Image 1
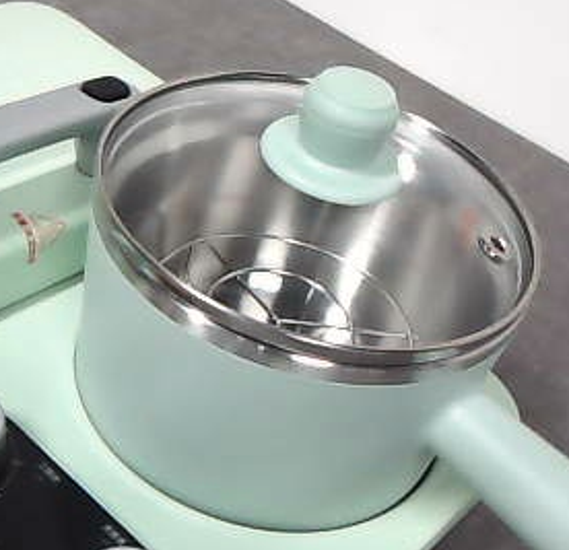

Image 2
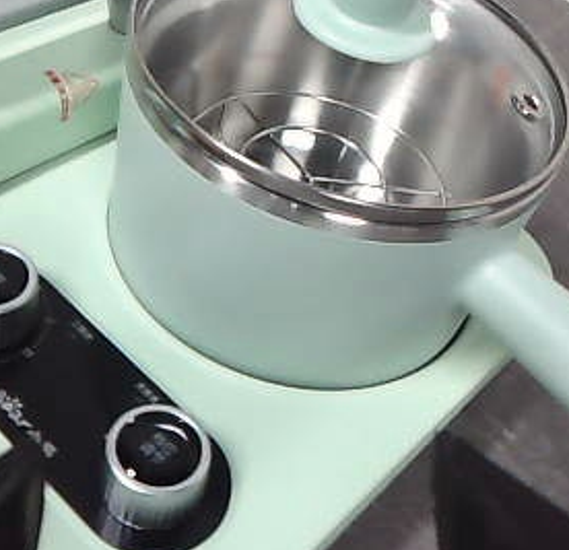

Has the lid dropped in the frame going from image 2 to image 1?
Yes.
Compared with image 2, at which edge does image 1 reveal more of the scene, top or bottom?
Top.
